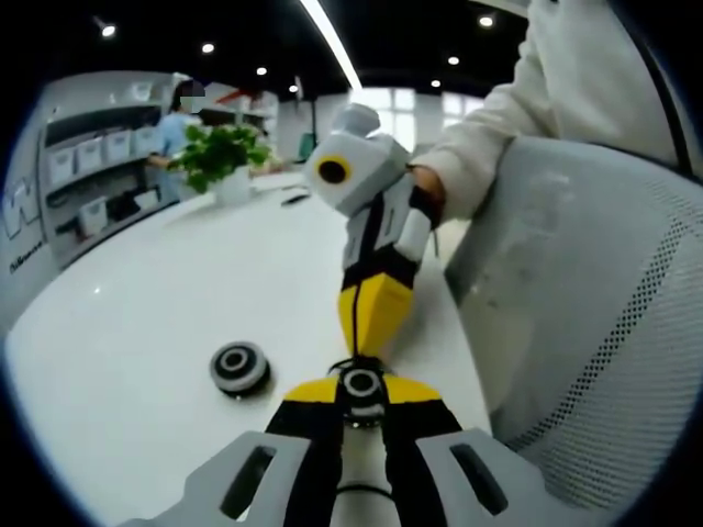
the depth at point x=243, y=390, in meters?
approx. 0.116 meters
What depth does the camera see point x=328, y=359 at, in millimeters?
approx. 158 millimeters
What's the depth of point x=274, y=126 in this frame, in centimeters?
approx. 373.9 centimeters
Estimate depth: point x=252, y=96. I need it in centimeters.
approx. 290.3 centimeters
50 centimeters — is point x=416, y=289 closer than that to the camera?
yep
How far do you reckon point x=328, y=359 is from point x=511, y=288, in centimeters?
approx. 16.9 centimeters
